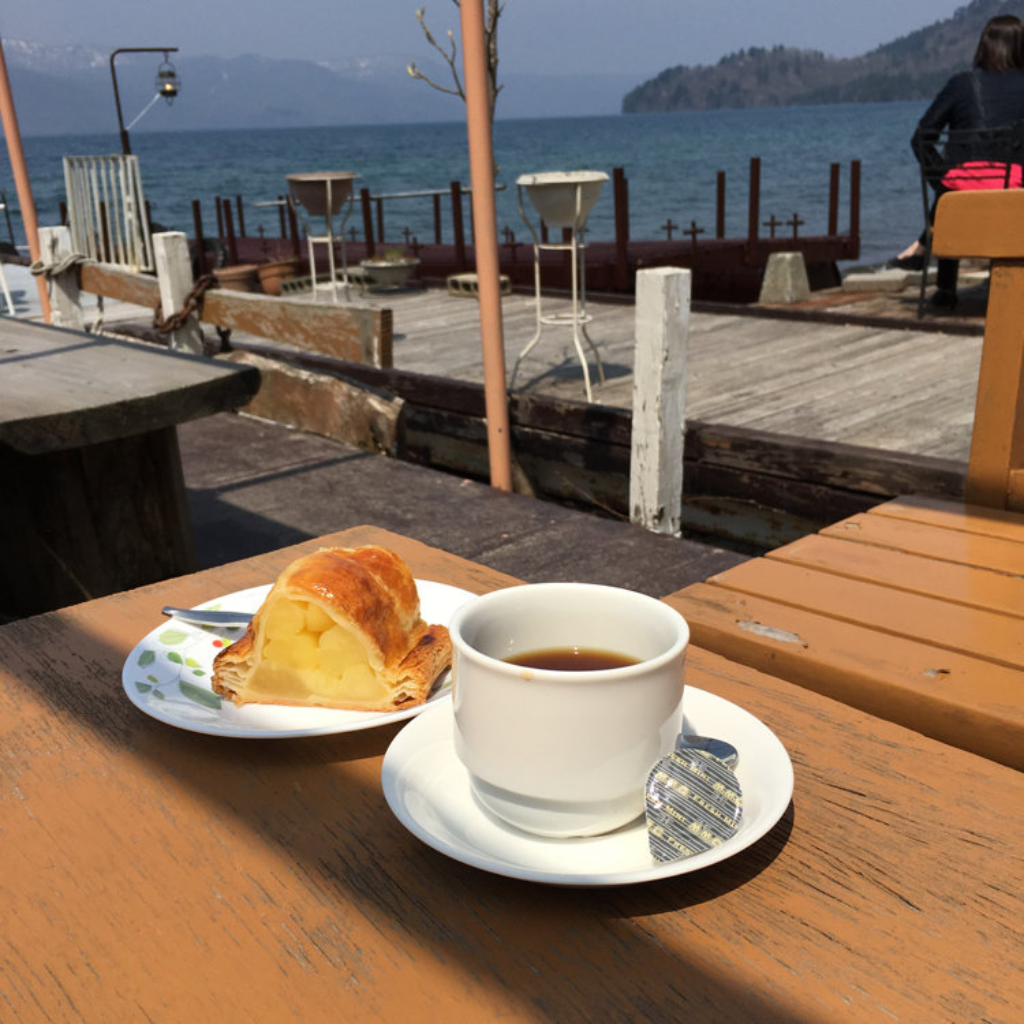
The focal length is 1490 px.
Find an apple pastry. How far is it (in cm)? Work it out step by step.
Location: (337, 636)
Edges: (215, 661), (441, 626)
Size in pixels = √((441 − 215)² + (661 − 626)²) = 229 px
Physical size ≈ 9.9 cm
Depth = focal length × physical size ÷ size in pixels = 1490 × 9.9 ÷ 229 = 64.4 cm
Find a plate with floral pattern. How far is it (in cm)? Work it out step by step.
Location: (201, 709)
Edges: (122, 684), (449, 673)
Size in pixels = √((449 − 122)² + (684 − 673)²) = 327 px
Physical size ≈ 14.4 cm
Depth = focal length × physical size ÷ size in pixels = 1490 × 14.4 ÷ 327 = 65.6 cm
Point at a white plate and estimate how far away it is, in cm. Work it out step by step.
Location: (590, 858)
Edges: (393, 808), (791, 796)
Size in pixels = √((791 − 393)² + (808 − 796)²) = 398 px
Physical size ≈ 14.9 cm
Depth = focal length × physical size ÷ size in pixels = 1490 × 14.9 ÷ 398 = 55.8 cm
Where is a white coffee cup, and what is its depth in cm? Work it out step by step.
Location: (561, 712)
Edges: (542, 834), (586, 583)
Size in pixels = √((586 − 542)² + (834 − 583)²) = 255 px
Physical size ≈ 9.2 cm
Depth = focal length × physical size ÷ size in pixels = 1490 × 9.2 ÷ 255 = 53.8 cm
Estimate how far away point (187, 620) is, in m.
0.71
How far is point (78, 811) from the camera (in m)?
0.58
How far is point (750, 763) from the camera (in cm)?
57.7
